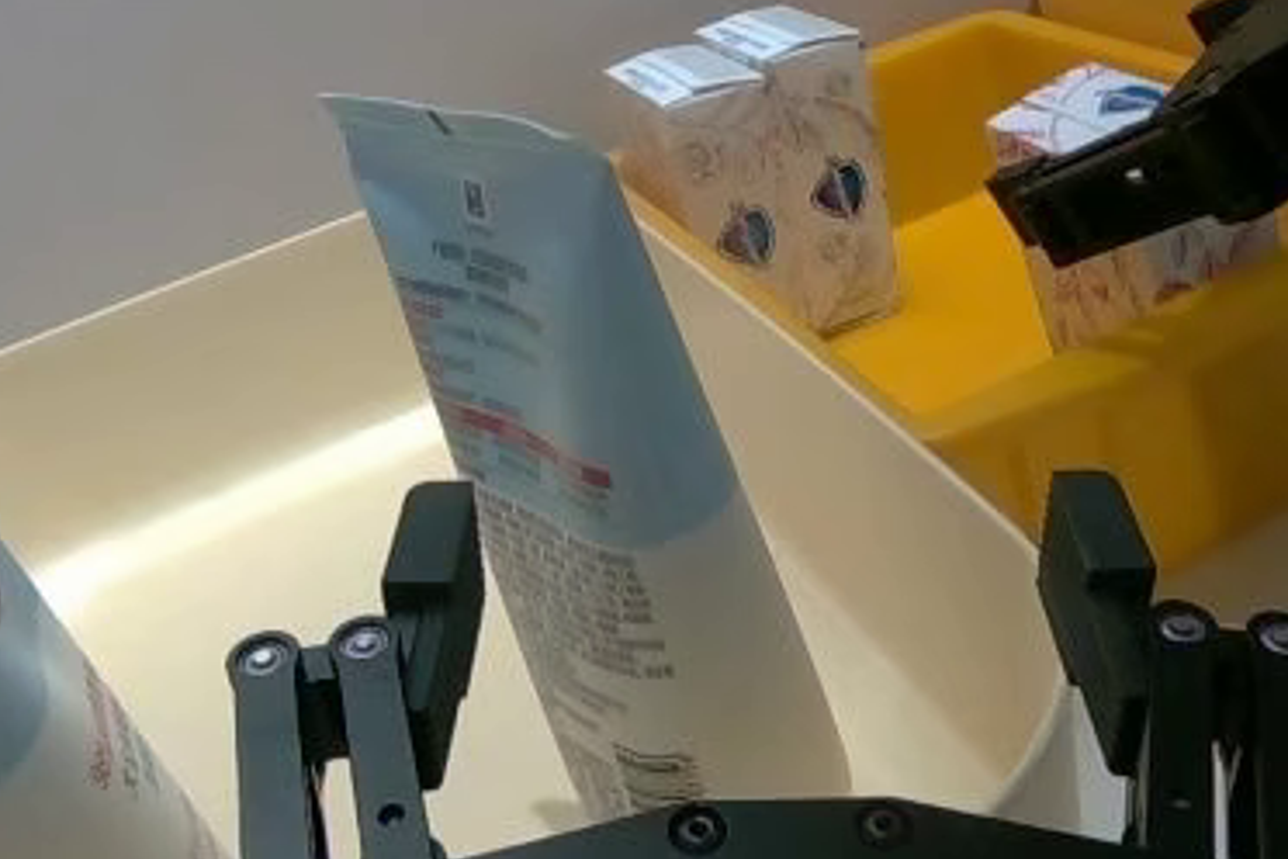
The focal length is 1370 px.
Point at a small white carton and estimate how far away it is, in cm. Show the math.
Location: (832, 195)
Edges: (771, 7), (871, 317)
Size in the image = sqrt((871 - 771)**2 + (317 - 7)**2) = 326 px
True size ~ 10.9 cm
Depth = focal length * true size / size in the image = 1370 * 10.9 / 326 = 45.8 cm
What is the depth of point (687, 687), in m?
0.21
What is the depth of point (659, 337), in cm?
19.1
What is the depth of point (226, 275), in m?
0.46
